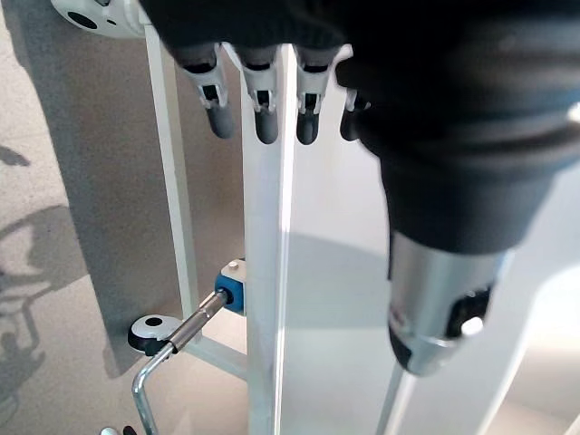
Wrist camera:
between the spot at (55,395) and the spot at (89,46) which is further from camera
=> spot at (55,395)
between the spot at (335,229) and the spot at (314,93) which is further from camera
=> spot at (335,229)
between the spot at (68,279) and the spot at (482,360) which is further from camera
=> spot at (68,279)
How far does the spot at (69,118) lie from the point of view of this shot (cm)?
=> 51.4
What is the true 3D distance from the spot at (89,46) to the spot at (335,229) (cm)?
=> 59.2
